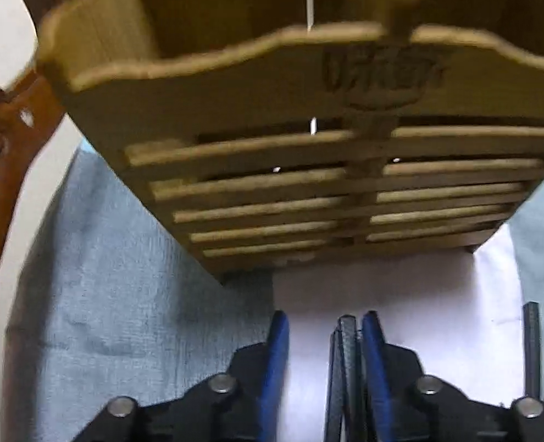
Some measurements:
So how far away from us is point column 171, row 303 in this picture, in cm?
14.5 centimetres
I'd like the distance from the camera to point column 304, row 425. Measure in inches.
4.5 inches
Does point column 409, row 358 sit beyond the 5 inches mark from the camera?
No
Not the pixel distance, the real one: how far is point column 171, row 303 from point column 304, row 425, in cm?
7.7 centimetres
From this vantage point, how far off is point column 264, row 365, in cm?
9.1 centimetres
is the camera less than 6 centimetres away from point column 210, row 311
No
